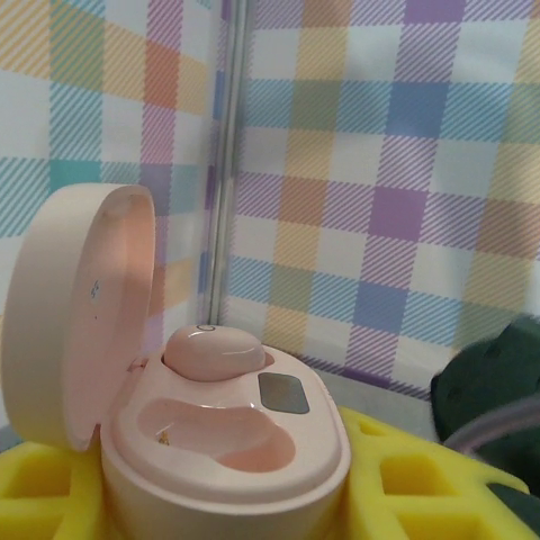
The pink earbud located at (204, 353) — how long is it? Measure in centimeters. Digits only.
2.0
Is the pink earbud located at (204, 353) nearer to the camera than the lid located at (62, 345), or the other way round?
lid
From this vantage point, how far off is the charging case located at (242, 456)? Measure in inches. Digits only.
2.6
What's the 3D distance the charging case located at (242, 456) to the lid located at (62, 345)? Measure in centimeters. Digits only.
3.2
